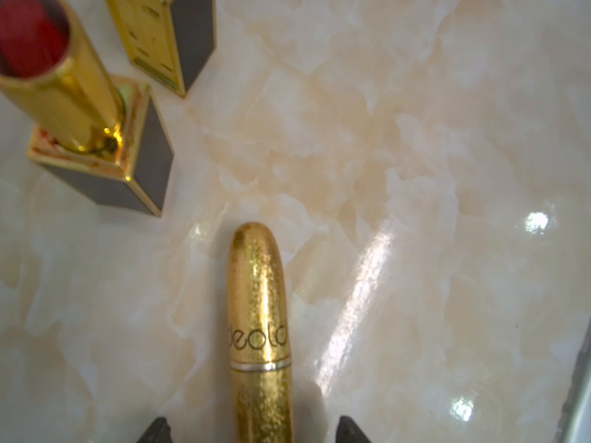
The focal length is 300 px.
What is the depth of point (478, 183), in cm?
12.1
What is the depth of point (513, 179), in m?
0.123
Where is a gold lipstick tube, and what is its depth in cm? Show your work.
Pixel: (260, 354)
Endpoints: (229, 358), (290, 355)
Apparent span = sqrt((290 - 229)^2 + (358 - 355)^2) = 61 px
Physical span ≈ 1.8 cm
Distance = focal length * physical span / apparent span = 300 * 1.8 / 61 = 8.9 cm
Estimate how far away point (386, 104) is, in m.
0.118
